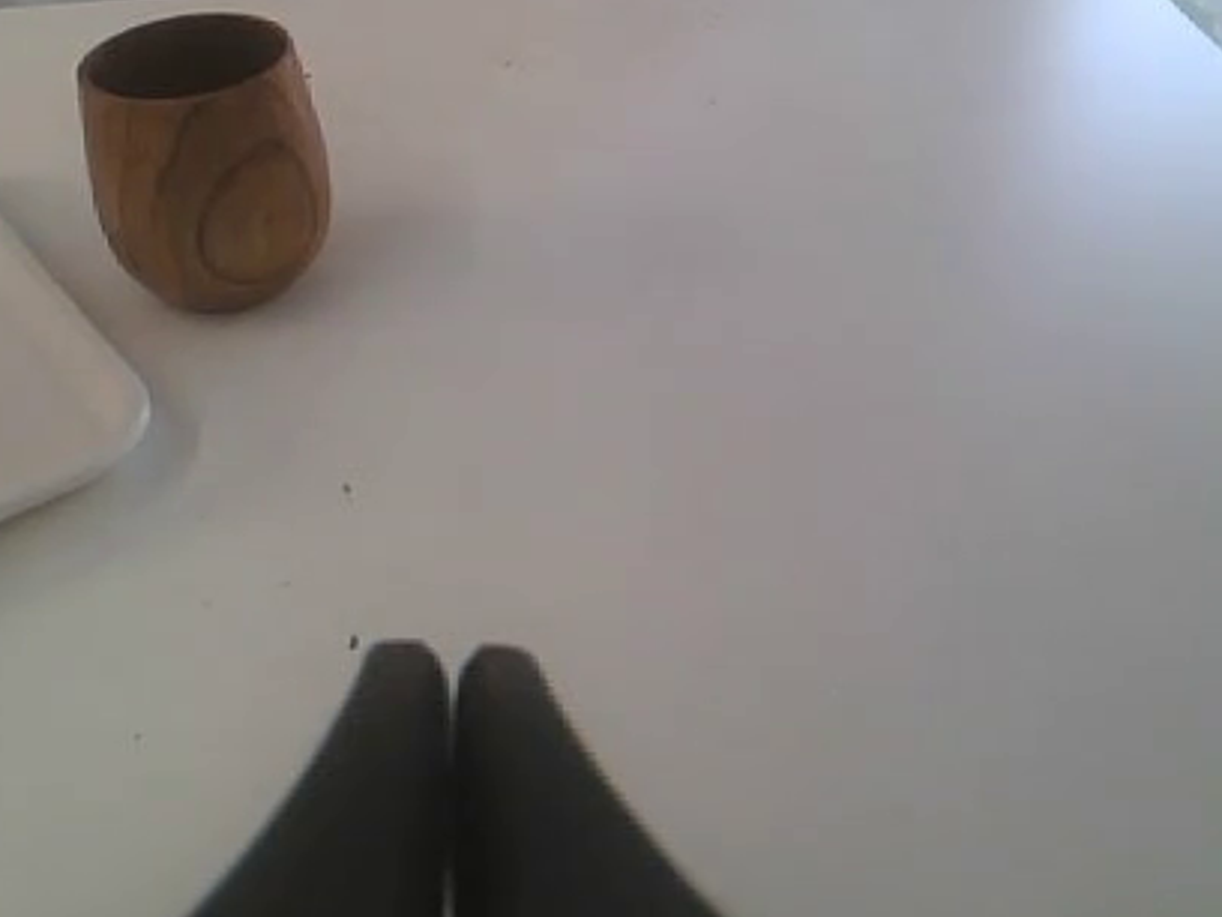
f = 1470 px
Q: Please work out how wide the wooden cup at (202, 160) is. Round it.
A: 8 cm
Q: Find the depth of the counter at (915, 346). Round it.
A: 44 cm
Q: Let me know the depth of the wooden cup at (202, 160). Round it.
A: 47 cm
